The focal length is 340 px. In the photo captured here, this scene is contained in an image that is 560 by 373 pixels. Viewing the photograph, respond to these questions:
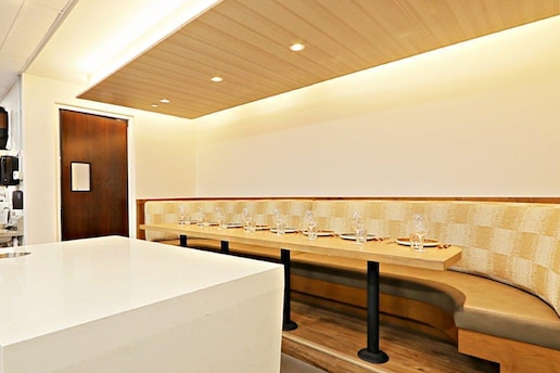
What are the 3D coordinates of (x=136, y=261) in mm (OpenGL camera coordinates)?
(-631, -330, -1436)

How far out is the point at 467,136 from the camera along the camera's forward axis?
305cm

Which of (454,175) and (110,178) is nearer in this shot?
(454,175)

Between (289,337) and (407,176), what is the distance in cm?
194

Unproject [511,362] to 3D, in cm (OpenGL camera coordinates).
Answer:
(113, -87, -170)

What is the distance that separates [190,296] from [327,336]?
1743 mm

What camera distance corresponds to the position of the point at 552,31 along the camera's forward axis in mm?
2687

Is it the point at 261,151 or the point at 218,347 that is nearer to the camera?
the point at 218,347

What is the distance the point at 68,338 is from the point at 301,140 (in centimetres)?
374

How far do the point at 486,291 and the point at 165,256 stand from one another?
1.91 m

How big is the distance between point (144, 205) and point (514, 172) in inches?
169

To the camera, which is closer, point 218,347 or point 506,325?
point 218,347

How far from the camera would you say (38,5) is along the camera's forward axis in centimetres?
277

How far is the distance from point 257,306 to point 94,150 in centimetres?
438

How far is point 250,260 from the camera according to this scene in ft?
4.71

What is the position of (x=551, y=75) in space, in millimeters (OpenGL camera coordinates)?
(2009, 821, -2674)

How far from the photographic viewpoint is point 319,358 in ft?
7.24

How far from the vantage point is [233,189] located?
16.6 ft

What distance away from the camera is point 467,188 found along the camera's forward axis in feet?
9.97

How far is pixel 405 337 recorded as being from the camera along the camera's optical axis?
2419 millimetres

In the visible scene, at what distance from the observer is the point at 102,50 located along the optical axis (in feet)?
12.4

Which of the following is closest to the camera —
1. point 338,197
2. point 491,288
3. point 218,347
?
point 218,347

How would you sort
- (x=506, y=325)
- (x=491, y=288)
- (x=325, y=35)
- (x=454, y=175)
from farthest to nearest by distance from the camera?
(x=454, y=175)
(x=325, y=35)
(x=491, y=288)
(x=506, y=325)
